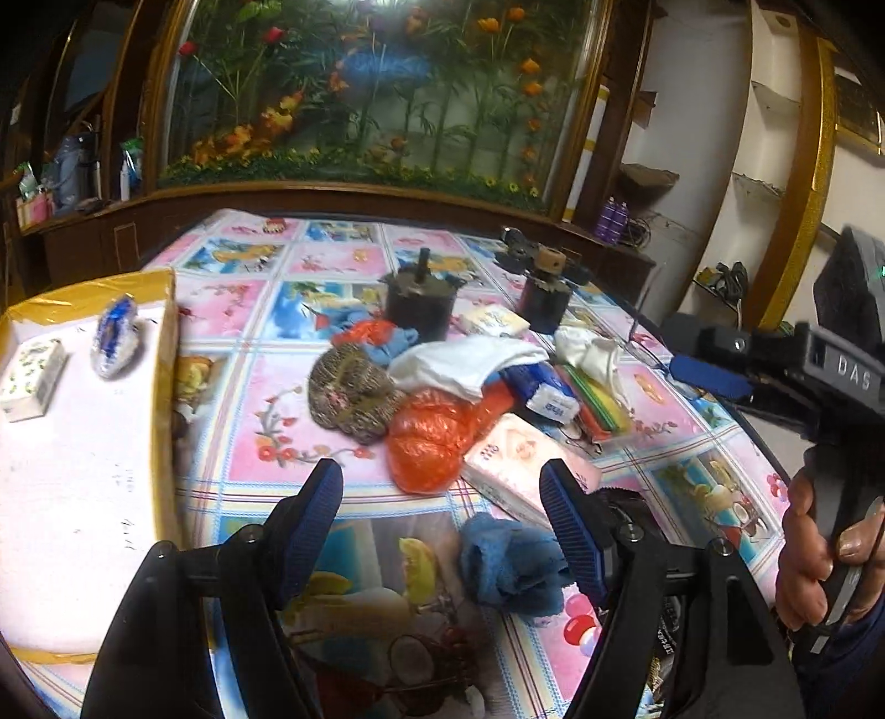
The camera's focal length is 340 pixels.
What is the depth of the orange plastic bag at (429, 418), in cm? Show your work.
Physical size ≈ 4.1 cm
Edges: (406, 400), (468, 448)
Size in pixels = √((468 - 406)² + (448 - 400)²) = 78 px
Distance = focal length × physical size / size in pixels = 340 × 4.1 / 78 = 17.9 cm
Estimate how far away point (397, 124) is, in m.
1.091
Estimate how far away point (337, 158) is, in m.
1.114
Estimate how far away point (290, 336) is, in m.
0.279
